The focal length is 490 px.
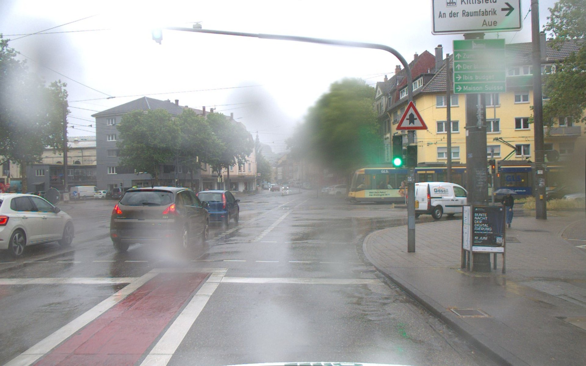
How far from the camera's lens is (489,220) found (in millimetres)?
9493

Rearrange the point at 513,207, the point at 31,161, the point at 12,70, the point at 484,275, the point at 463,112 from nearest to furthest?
the point at 484,275, the point at 463,112, the point at 513,207, the point at 12,70, the point at 31,161

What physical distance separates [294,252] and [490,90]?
5.87 metres

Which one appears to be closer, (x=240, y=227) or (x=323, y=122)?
(x=240, y=227)

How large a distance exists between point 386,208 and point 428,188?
12386mm

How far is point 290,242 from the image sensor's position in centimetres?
1500

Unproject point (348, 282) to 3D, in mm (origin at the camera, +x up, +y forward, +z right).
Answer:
(-1713, 8617, 883)

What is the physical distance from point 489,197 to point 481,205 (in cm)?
20

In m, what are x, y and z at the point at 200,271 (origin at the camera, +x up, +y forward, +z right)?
(-1.62, 9.12, -1.81)

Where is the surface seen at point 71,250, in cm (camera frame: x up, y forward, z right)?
(-175, 1278, -586)

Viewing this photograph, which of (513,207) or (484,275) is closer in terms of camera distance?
(484,275)

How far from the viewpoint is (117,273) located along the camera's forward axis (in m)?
11.3

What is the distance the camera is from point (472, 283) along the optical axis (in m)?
8.16

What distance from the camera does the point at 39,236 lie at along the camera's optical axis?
1228cm

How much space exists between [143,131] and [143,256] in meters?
65.3

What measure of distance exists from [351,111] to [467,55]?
168 ft

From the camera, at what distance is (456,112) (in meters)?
9.86

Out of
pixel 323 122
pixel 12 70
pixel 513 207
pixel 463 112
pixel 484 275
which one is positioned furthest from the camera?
pixel 323 122

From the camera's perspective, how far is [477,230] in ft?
31.4

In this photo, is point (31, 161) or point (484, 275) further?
point (31, 161)

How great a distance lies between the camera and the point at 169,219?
1160cm

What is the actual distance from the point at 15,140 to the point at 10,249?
66739mm

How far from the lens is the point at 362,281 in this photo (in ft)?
28.6
